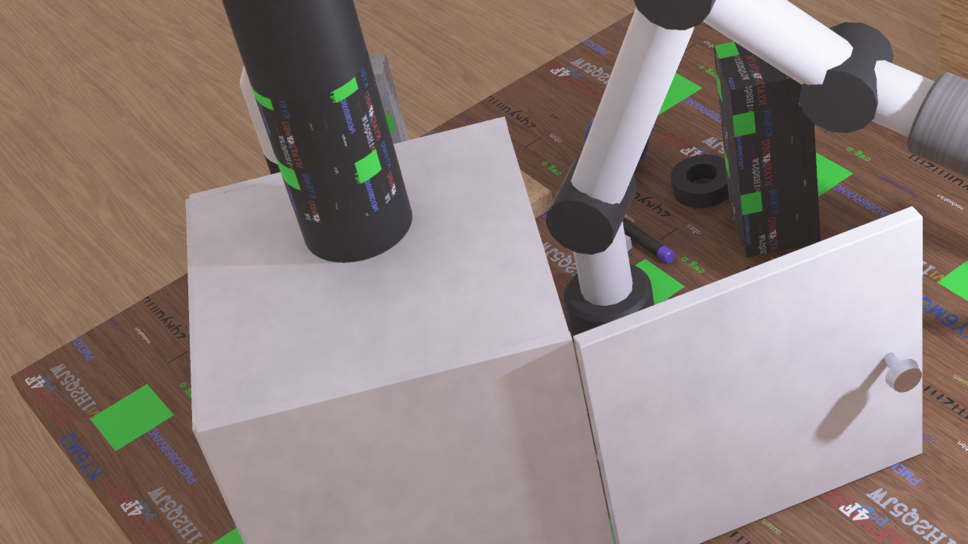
| the box at pixel x=767, y=153 depth value | 1.45 metres. |
| pixel x=795, y=234 to pixel x=687, y=20 dist | 0.38 metres. |
| pixel x=86, y=289 camera depth | 2.76 metres. |
| pixel x=237, y=533 observed depth | 1.39 metres. |
| pixel x=829, y=468 depth from viewpoint | 1.28 metres. |
| pixel x=687, y=20 z-depth | 1.19 metres. |
| lens-to-pixel x=736, y=63 distance | 1.42 metres. |
